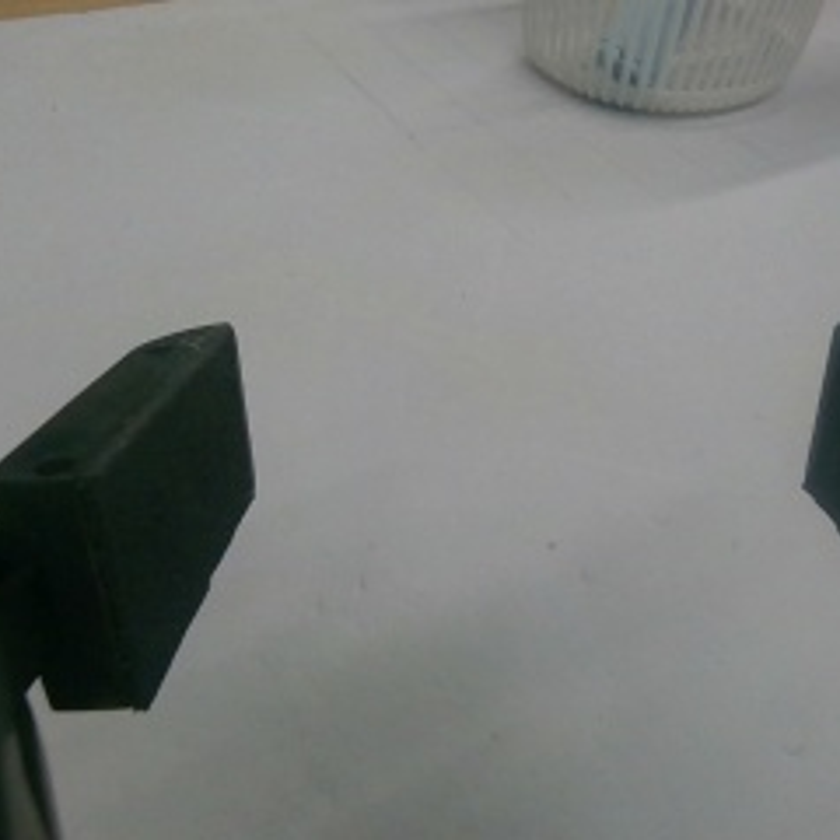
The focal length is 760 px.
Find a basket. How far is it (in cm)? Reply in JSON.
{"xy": [670, 43], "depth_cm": 29.0}
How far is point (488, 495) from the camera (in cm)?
17.8
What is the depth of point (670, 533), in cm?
17.6
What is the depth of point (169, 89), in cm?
29.2
